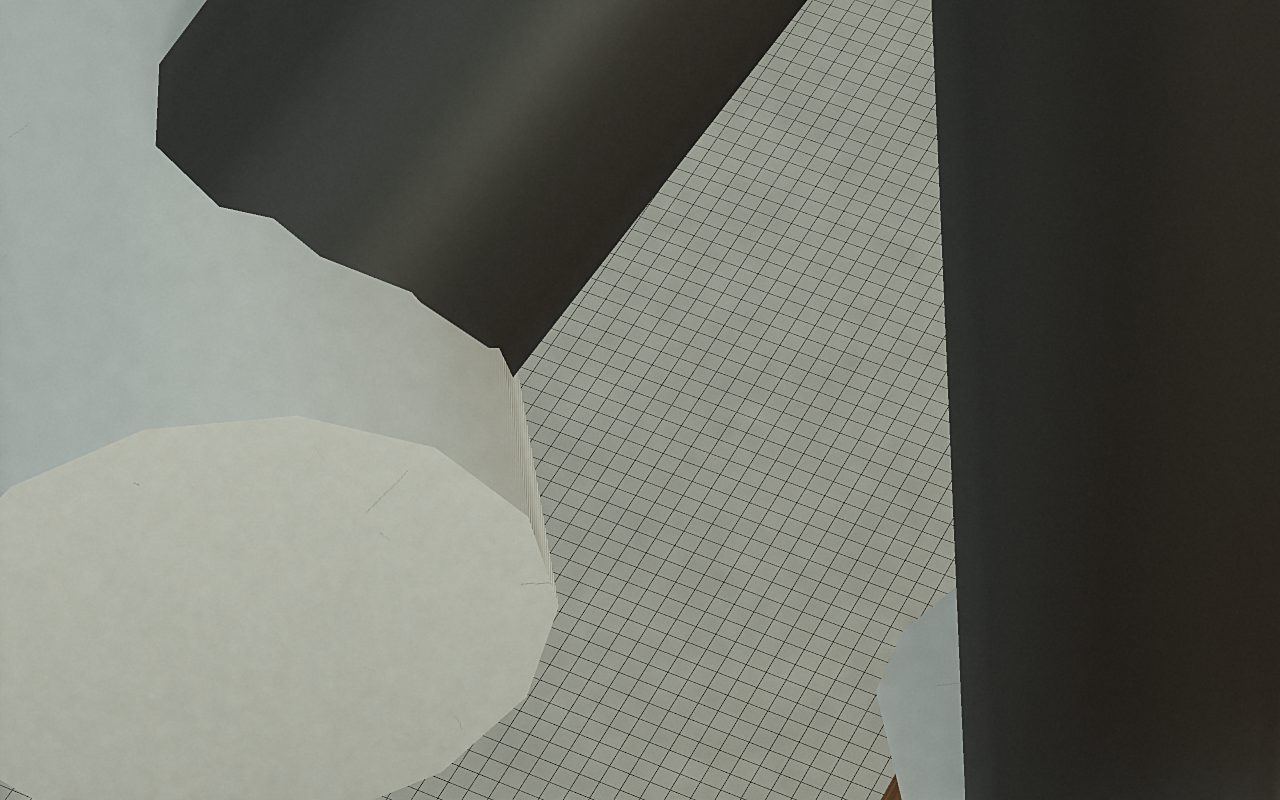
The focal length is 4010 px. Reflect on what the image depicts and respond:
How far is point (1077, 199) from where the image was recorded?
711mm

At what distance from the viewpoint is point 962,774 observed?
0.895m

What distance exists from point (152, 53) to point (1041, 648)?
0.268m

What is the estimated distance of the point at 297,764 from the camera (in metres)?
0.627

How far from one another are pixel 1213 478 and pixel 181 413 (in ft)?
0.865

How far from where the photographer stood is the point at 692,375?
2048mm

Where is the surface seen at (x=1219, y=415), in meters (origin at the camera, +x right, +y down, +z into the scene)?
(0.109, 0.003, 0.753)

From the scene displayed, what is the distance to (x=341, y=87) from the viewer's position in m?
0.593

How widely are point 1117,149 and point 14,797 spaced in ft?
4.064

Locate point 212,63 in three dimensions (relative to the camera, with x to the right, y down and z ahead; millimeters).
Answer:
(-64, -51, 605)

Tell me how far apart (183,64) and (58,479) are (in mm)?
76

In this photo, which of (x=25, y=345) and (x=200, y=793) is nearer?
(x=25, y=345)

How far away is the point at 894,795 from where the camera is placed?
1064 mm

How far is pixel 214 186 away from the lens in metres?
0.599

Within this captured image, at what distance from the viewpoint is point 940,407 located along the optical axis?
203.5 cm

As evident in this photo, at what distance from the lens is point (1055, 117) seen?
2.287ft

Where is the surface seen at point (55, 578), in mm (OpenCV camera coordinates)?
(-86, 26, 587)

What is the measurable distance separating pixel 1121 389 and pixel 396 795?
1151 mm

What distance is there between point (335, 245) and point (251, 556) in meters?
0.048
